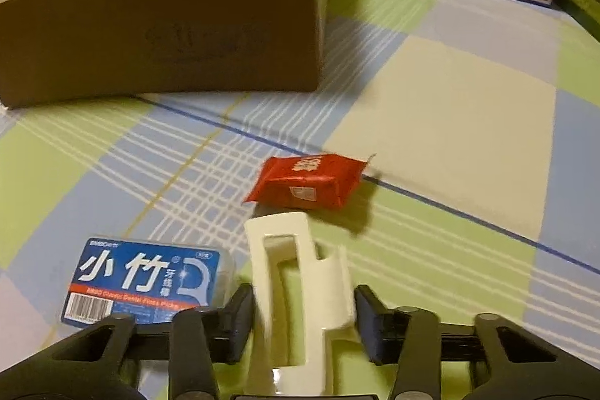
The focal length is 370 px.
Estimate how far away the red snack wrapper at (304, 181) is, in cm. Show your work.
True size ≈ 5.5 cm
Edges: (257, 181), (358, 181)
Size in the image = 358 - 257 = 101 px
Distance from the camera = focal length * true size / size in the image = 370 * 5.5 / 101 = 20.1 cm
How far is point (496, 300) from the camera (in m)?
0.173
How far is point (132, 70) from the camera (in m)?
0.260
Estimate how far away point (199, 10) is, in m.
0.214
